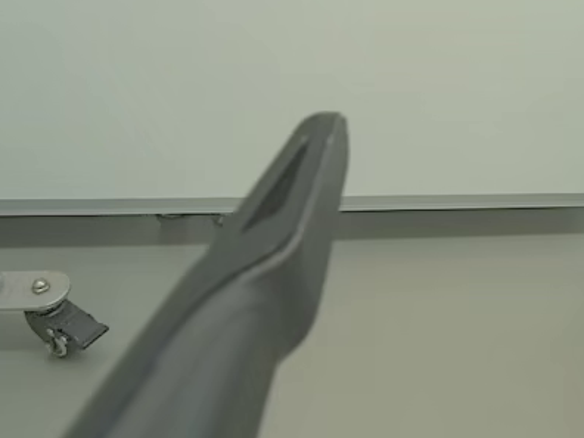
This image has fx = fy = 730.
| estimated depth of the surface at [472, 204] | 33.2 inches |
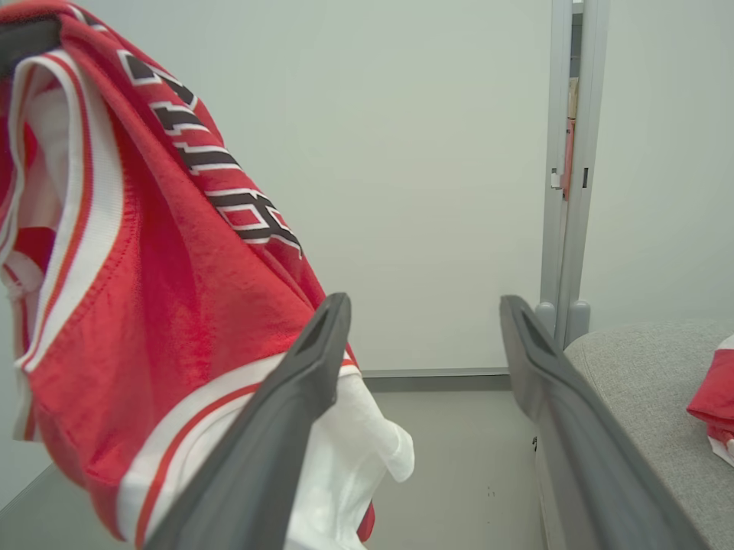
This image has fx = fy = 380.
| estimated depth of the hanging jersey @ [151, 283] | 6.5 inches |
